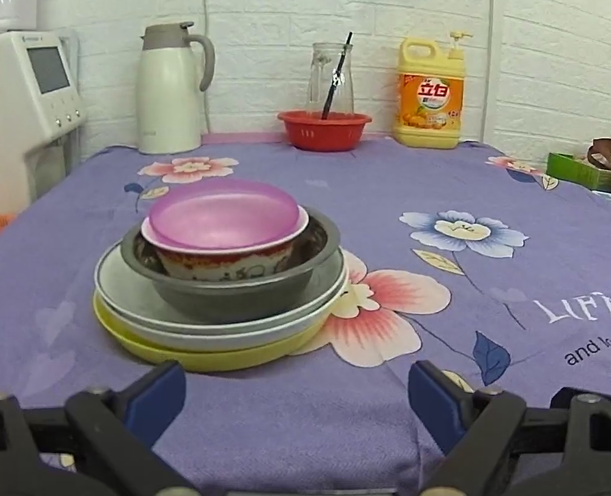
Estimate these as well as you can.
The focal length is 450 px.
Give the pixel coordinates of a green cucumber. no green cucumber in this image
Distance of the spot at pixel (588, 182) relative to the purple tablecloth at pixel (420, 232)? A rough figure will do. approximately 0.75 meters
